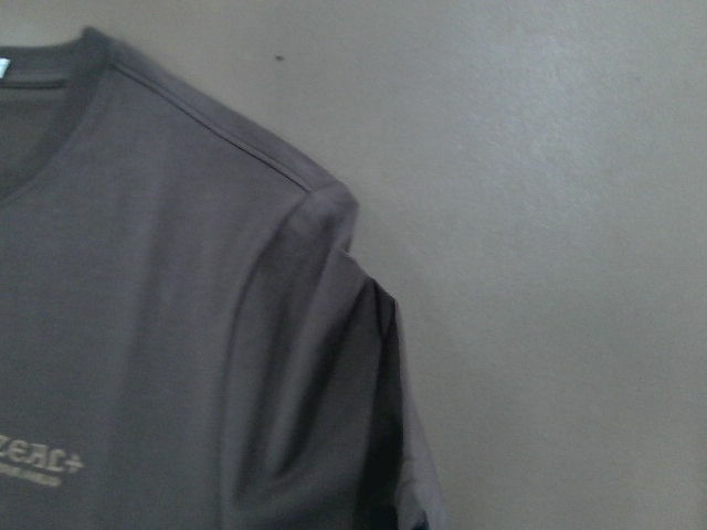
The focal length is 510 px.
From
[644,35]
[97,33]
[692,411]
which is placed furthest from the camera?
[97,33]

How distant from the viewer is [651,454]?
8.16 inches

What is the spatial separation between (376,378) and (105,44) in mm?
221

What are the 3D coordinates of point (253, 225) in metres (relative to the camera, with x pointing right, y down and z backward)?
(-0.048, -0.018, -0.242)

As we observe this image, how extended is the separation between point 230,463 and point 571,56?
0.243 m

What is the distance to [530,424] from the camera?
21.5 cm

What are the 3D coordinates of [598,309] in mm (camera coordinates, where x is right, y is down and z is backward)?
(105, 20, -219)

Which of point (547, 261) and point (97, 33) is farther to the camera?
point (97, 33)

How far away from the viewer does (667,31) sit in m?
0.237

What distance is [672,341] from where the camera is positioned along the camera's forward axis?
0.214 metres

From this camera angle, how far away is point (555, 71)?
0.787ft

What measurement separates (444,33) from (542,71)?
0.051m

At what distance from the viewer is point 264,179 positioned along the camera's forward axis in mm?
246

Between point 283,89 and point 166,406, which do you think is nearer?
point 166,406

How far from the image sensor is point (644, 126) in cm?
23.1

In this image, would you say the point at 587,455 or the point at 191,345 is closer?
the point at 587,455

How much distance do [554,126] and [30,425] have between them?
28.0cm

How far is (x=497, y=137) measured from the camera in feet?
0.779

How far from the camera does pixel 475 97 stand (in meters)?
0.242

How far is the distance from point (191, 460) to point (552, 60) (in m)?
0.248

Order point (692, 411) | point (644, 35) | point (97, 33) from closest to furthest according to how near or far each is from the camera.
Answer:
point (692, 411)
point (644, 35)
point (97, 33)

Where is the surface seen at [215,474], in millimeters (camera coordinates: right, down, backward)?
(-61, 93, -225)

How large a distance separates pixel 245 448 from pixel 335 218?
0.111 metres
